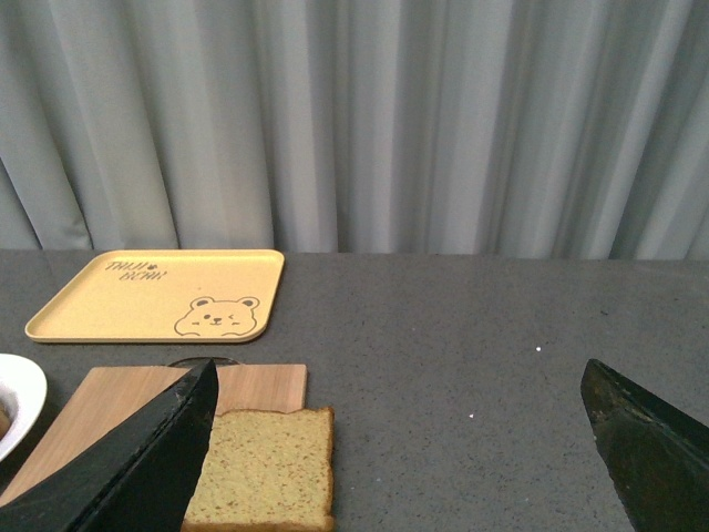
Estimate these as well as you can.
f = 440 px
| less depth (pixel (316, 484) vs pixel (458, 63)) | pixel (316, 484) |
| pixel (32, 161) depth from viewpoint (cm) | 67 |
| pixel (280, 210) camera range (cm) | 75 |
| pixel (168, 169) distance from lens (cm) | 71 |
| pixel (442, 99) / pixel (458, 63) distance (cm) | 5 |
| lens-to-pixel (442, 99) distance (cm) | 66 |
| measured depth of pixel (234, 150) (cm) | 66 |
